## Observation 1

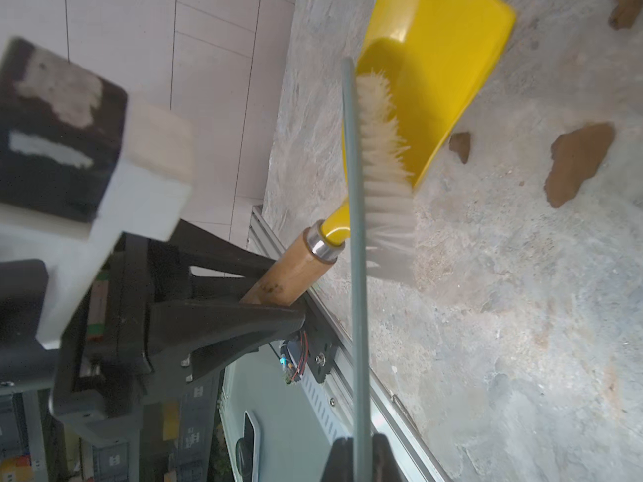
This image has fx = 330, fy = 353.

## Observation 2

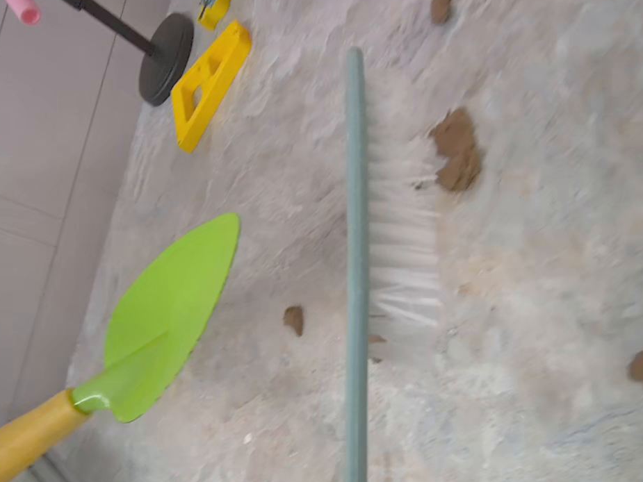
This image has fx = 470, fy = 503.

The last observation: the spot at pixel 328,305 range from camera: 34.2 centimetres
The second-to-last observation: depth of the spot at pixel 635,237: 15.5 centimetres
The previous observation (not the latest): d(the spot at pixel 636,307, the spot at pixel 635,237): 3.4 centimetres
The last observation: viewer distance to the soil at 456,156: 29.9 centimetres
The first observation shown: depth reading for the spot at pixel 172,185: 10.9 centimetres
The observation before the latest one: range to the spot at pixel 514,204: 21.6 centimetres
